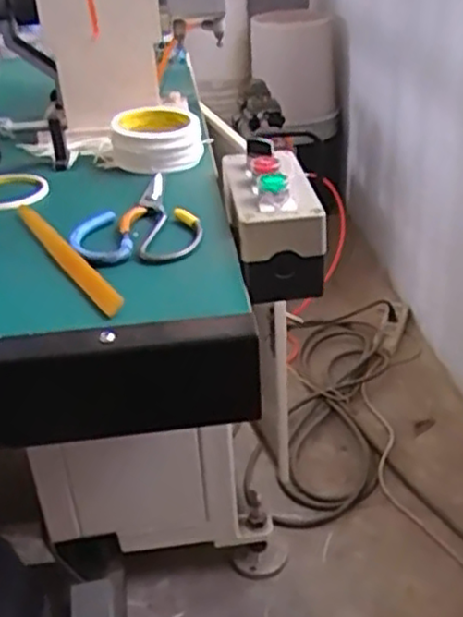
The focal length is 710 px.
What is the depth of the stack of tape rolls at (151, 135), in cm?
77.6
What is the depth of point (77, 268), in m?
0.57
